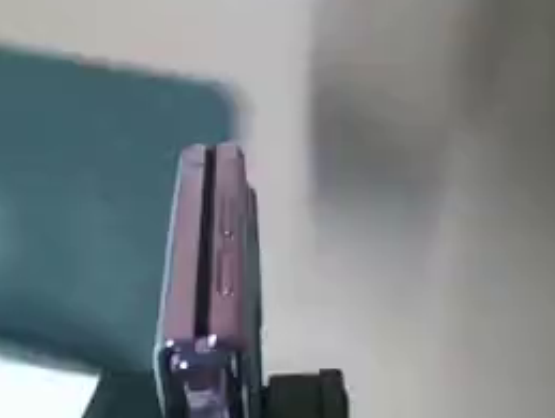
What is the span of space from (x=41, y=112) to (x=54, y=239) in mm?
57

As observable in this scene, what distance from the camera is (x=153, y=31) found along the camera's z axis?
29.7 cm

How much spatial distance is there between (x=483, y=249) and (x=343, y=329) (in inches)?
2.66

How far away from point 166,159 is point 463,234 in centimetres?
11.8

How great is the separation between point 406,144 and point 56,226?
0.148m

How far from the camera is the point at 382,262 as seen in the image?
328 millimetres

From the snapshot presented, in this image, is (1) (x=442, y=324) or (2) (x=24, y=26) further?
(1) (x=442, y=324)

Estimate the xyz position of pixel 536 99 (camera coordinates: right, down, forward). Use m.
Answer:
(0.090, -0.038, 0.286)

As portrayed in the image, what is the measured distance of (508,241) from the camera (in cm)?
31.4

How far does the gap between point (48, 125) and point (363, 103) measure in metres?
0.123

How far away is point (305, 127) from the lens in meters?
0.305

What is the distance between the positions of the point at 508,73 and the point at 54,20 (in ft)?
0.539

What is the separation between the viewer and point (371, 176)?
31.1 cm

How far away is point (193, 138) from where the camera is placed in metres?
0.315

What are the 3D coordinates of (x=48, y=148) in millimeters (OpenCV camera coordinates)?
(-91, -24, 328)

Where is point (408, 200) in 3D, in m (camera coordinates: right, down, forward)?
(0.049, -0.004, 0.313)

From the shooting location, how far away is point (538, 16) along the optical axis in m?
0.272

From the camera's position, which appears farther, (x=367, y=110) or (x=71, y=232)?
(x=71, y=232)

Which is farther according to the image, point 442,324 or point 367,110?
point 442,324

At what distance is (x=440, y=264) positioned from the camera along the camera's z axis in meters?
0.324

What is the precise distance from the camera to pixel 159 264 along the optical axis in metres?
0.346
